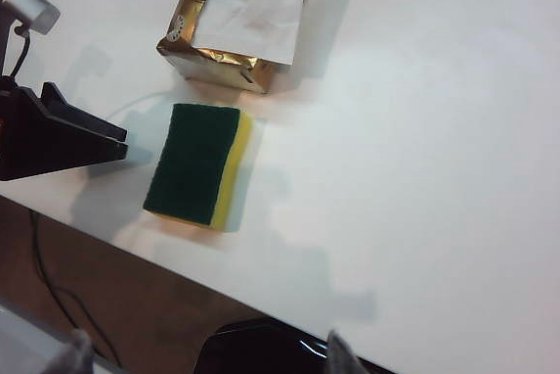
Using clock directions with 12 straight ahead, is the sponge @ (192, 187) nearer 3 o'clock or 9 o'clock for someone behind the camera facing the same way?
Answer: 9 o'clock
Counting everything to the gripper's left as seen by the camera, is the sponge one of the things counted?
Answer: yes
